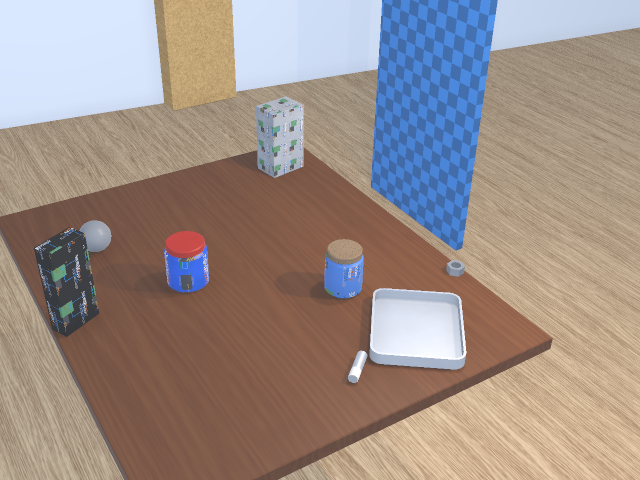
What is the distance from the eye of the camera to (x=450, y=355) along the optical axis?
1.39 meters

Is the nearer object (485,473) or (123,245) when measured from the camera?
(123,245)

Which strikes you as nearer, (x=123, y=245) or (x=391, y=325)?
(x=391, y=325)

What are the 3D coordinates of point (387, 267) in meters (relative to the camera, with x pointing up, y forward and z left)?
(-0.057, 1.614, -0.141)

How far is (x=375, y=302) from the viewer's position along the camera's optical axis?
151.0cm

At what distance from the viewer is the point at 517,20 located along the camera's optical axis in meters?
4.61

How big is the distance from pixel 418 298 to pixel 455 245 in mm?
1373

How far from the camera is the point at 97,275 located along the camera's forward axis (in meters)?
1.57

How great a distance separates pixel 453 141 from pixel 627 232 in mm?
843

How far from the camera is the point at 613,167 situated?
343.4 centimetres

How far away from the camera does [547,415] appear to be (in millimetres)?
2185

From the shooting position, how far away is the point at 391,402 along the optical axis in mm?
1292

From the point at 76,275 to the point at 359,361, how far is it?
20.75 inches

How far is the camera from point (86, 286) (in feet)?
4.65

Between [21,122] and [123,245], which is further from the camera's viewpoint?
[21,122]

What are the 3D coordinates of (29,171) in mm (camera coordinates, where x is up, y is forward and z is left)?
(293, 3314, 1243)

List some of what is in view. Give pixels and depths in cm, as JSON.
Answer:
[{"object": "box", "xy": [67, 280], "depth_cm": 137.0}, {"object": "tray", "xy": [417, 329], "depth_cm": 144.4}]

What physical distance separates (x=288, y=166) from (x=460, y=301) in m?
0.65
